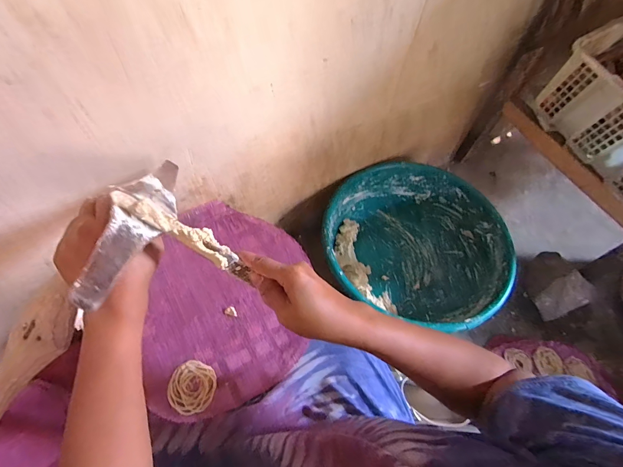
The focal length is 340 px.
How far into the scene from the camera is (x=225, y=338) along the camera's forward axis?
566 millimetres

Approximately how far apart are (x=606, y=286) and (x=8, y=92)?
1.231m

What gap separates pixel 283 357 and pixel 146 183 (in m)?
0.335

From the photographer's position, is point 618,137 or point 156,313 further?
point 618,137

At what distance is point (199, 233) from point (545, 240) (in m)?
1.071

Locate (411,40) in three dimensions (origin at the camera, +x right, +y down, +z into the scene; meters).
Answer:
(0.182, -0.352, 0.620)

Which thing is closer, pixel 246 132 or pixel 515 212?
pixel 246 132

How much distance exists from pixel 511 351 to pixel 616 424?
2.102 ft

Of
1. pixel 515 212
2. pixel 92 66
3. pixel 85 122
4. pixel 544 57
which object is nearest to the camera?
pixel 92 66

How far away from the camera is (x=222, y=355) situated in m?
0.553

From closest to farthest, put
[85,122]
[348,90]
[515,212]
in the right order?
1. [85,122]
2. [348,90]
3. [515,212]

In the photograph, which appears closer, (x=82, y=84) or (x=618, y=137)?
(x=82, y=84)

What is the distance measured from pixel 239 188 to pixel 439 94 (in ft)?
1.746

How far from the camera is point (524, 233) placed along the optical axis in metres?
1.043

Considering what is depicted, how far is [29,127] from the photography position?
40.0cm

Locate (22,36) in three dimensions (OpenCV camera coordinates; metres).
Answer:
(-0.287, -0.195, 0.337)

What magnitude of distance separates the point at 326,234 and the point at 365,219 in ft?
0.786

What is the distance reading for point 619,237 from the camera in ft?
3.340

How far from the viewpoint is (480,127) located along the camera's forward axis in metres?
1.009

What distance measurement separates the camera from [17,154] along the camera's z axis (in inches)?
16.30

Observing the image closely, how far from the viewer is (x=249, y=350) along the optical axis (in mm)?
558

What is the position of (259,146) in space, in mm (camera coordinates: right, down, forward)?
(-97, -161, 630)

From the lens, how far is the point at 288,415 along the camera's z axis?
606mm
